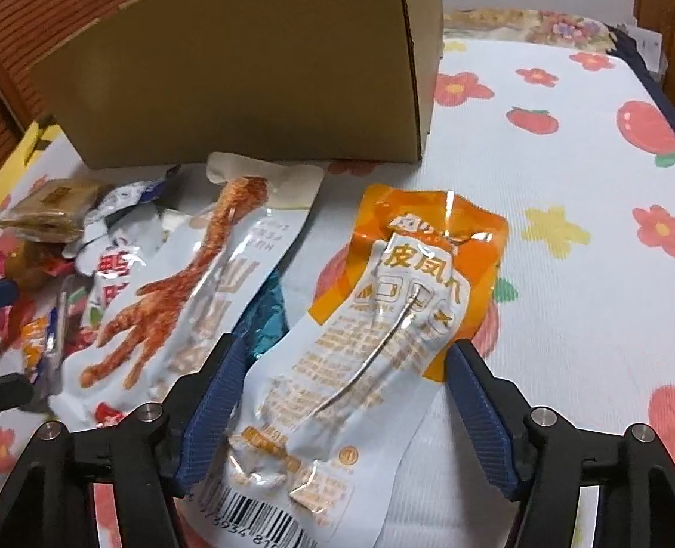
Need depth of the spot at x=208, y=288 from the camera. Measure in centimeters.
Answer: about 14.6 centimeters
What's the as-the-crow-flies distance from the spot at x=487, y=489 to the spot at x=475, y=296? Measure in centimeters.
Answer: about 7.0 centimeters
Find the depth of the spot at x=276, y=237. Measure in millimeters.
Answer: about 162 millimeters
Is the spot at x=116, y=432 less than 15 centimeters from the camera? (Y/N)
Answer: Y
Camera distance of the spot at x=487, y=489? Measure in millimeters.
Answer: about 96 millimeters
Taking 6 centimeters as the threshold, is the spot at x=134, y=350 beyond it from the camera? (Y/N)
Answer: Y
